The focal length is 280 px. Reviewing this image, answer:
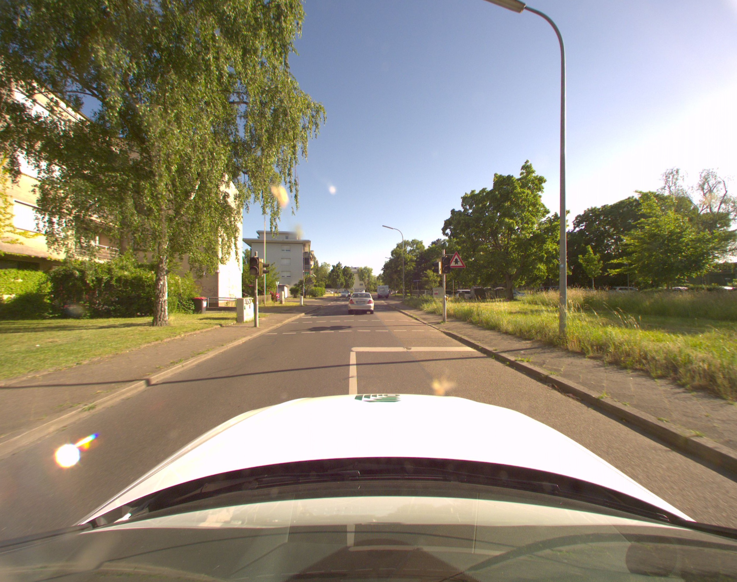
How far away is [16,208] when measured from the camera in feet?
44.6

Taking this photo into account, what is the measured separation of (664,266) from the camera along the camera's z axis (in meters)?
16.2

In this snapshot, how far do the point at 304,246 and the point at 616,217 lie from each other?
58.9 metres

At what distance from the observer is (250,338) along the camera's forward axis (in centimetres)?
952

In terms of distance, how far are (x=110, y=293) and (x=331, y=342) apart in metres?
13.7

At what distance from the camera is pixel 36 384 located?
4.59m

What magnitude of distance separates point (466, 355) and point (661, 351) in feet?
11.5

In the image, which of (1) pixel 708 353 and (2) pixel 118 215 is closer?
(1) pixel 708 353

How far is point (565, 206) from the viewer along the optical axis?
7127mm

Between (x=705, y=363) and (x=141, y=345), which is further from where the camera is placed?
(x=141, y=345)

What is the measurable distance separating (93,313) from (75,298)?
3.36ft

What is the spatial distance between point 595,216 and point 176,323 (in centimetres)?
6579

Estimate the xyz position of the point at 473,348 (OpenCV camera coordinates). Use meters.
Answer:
(2.75, 1.60, 7.58)

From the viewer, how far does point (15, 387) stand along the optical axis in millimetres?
4393

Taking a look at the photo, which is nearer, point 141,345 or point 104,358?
point 104,358

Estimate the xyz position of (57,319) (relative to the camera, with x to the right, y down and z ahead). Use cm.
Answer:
(-1564, 146, 1363)

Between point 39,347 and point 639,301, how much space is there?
21542mm

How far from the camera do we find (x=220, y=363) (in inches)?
242

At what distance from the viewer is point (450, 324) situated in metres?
12.0

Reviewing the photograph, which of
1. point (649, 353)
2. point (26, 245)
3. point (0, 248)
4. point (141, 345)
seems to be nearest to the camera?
point (649, 353)

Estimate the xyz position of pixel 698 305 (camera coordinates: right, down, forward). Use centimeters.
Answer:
(1290, 65, 1095)

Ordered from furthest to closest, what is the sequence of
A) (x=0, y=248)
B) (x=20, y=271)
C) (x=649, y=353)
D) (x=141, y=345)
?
1. (x=20, y=271)
2. (x=0, y=248)
3. (x=141, y=345)
4. (x=649, y=353)

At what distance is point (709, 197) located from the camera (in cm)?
3020
